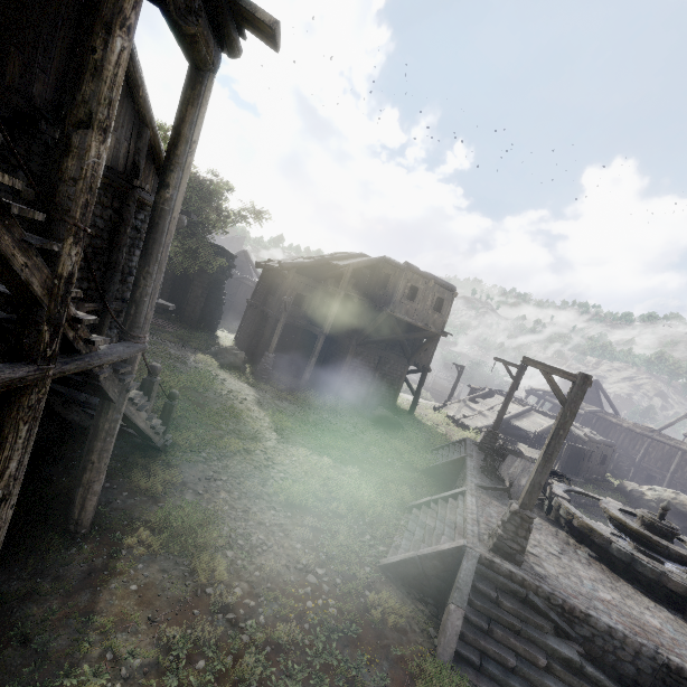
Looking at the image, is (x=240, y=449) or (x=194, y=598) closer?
(x=194, y=598)

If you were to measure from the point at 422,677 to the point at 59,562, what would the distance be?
21.2 ft

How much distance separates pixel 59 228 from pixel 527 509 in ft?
34.1

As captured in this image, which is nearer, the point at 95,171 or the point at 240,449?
the point at 95,171

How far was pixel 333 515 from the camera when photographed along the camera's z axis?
34.3 ft

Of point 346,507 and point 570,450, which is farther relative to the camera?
point 570,450

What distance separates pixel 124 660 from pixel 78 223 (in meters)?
5.90

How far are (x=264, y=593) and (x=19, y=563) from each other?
410 cm

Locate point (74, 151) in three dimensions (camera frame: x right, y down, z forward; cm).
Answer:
(-283, -201, 375)

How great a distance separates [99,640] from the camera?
513 centimetres

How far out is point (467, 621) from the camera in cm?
750

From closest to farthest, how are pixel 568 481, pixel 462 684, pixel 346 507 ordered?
pixel 462 684
pixel 346 507
pixel 568 481

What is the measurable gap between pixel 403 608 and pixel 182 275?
1188 inches

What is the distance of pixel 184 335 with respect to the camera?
2214 cm

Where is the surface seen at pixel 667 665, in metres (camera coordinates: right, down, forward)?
(6.37, 6.34, 7.06)

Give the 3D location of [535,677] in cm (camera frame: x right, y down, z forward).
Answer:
(368, 643, 687)

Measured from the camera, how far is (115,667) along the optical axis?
16.0ft

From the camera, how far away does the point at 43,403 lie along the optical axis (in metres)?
4.28

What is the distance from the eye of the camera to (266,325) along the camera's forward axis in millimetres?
22973

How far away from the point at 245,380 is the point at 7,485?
1493 cm

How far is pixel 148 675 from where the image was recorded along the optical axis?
4.95m

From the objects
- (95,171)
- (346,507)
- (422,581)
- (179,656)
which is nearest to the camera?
(95,171)

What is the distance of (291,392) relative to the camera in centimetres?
2078
